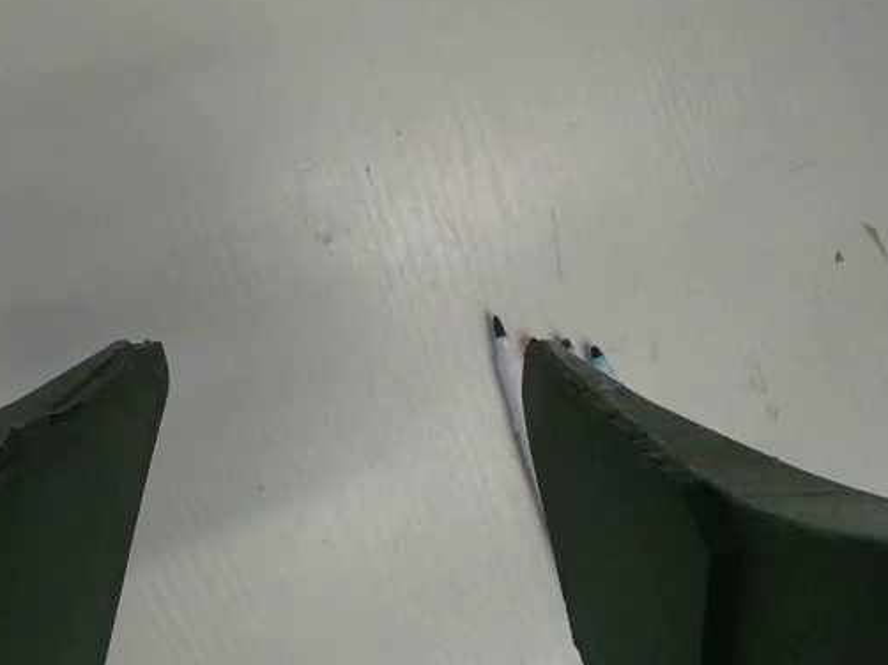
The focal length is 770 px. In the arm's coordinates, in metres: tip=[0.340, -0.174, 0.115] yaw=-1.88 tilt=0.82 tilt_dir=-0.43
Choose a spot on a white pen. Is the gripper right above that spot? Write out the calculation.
White pen: at (505, 358)
Spot straight below the gripper: (306, 288)
Offset right in the image ≈ 0.064 m
Offset up in the image ≈ -0.024 m
Image right, in the arm's axes = (cos(yaw), sin(yaw)) = (cos(-1.88), sin(-1.88)) = (-0.304, -0.953)
Image up, in the arm's axes = (-sin(yaw), cos(yaw)) = (0.953, -0.304)
Move = offset right × image right + offset up × image up = 0.064 × (-0.304, -0.953) + (-0.024) × (0.953, -0.304) = (-0.042, -0.054) m
Target = tip + move = (0.340, -0.174) + (-0.042, -0.054) = (0.298, -0.228) m
Distance to move = √((-0.042)² + (-0.054)²) = 0.068 m
Lined up (within 0.02 m)? 0.068 ≥ 0.02, so no
